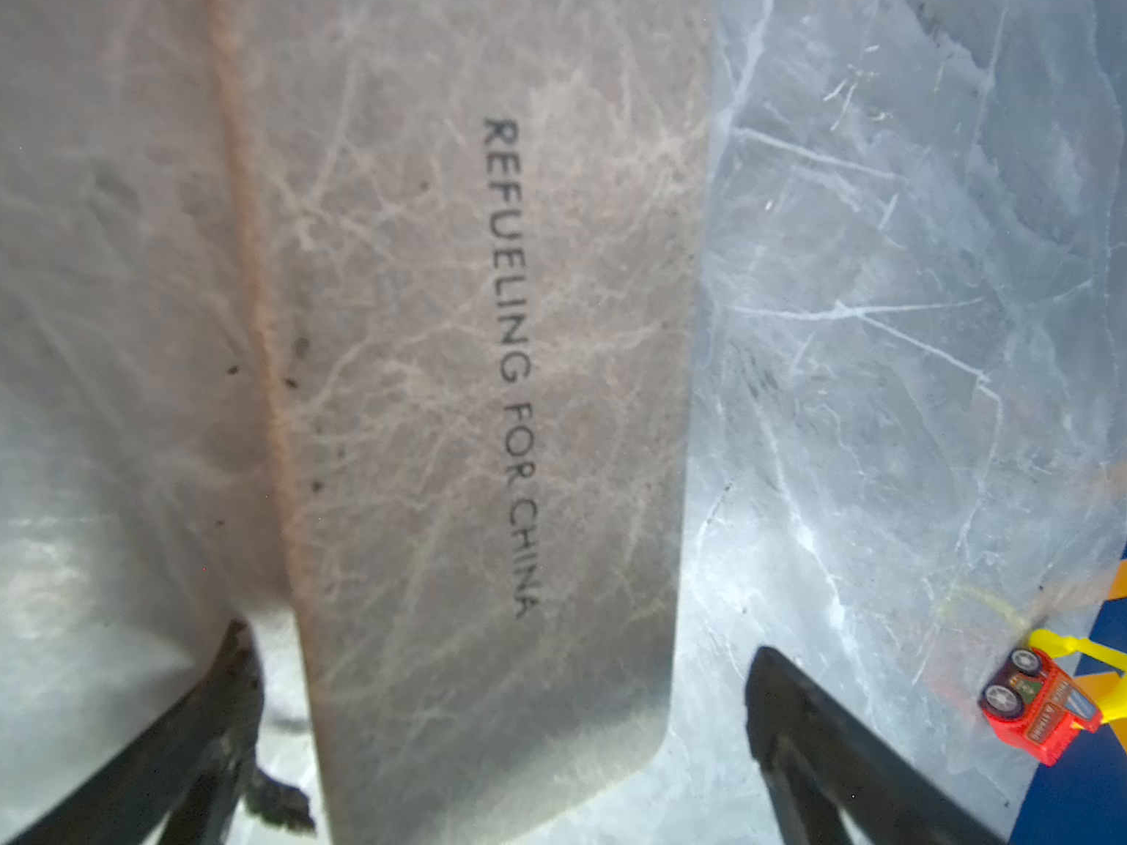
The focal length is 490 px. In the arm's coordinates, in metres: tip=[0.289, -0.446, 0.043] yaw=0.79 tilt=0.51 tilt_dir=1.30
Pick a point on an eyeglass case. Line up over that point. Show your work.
Eyeglass case: at (475, 422)
Spot straight below the gripper: (510, 676)
Offset right in the picture: about -0.010 m
Offset up in the picture: about 0.052 m
Picture right, in the arm's axes = (cos(yaw), sin(yaw)) = (cos(0.79), sin(0.79)) = (0.704, 0.710)
Picture up, in the arm's axes = (-sin(yaw), cos(yaw)) = (-0.710, 0.704)
Move = offset right * picture right + offset up * picture up = -0.010 * (0.704, 0.710) + 0.052 * (-0.710, 0.704) = (-0.044, 0.030) m
New position = tip + move = (0.289, -0.446) + (-0.044, 0.030) = (0.245, -0.416) m
Length of the move = sqrt((-0.044)^2 + 0.030^2) = 0.053 m
Lined up before moving (within 0.02 m)? 0.053 >= 0.02, so no
